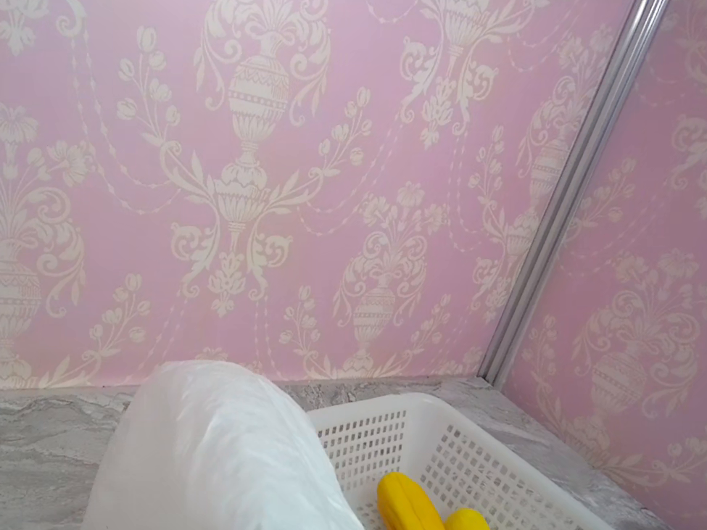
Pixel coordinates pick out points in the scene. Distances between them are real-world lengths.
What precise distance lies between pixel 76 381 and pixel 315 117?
18.53 inches

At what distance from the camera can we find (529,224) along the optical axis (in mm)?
968

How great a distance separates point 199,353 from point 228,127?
30.9 centimetres

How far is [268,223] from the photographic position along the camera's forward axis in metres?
0.689

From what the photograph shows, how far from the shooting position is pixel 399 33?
2.283 feet

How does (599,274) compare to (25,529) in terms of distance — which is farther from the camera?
(599,274)

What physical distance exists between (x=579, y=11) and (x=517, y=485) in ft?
2.216

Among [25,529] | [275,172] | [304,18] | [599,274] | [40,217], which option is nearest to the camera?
[25,529]

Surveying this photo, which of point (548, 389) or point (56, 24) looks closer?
point (56, 24)

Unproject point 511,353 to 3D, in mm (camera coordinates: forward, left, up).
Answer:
(1036, -304, -168)

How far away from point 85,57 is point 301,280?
1.318 ft

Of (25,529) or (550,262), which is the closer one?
(25,529)

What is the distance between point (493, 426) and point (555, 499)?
0.319 metres

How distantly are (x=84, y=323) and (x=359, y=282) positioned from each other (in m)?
0.423

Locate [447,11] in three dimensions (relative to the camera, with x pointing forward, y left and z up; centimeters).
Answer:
(72.3, -12.2, 32.4)

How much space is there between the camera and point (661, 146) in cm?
86.7

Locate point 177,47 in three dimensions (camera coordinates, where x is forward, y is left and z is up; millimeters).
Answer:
(551, 206, 235)

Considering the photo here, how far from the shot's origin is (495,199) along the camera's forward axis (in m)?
0.901

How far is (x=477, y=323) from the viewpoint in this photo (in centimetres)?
100.1

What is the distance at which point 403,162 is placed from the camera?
0.773 metres

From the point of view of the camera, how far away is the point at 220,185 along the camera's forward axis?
2.074 feet

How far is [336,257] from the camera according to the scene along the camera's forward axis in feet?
2.527

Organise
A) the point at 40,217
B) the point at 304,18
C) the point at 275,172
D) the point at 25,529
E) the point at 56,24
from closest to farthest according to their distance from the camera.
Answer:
the point at 25,529
the point at 56,24
the point at 40,217
the point at 304,18
the point at 275,172
